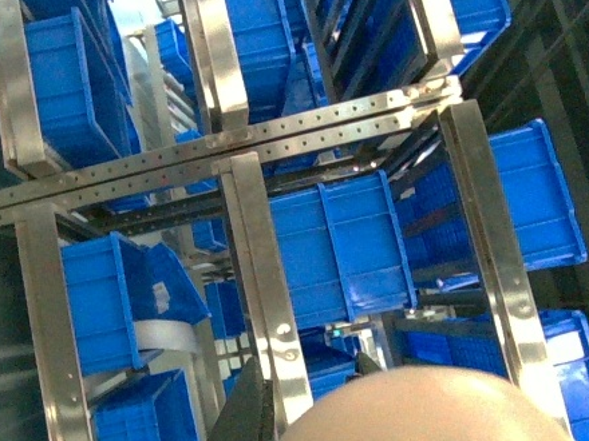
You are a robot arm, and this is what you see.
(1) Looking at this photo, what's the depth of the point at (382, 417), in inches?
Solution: About 2.9 in
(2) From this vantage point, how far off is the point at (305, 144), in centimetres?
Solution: About 147.7 cm
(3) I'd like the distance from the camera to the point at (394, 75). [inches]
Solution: About 63.4 in
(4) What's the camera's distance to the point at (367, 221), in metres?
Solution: About 1.386 m
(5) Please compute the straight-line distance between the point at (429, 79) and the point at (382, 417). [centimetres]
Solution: About 149.8 cm
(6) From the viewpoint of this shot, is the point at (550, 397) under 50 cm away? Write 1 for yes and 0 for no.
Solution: 0
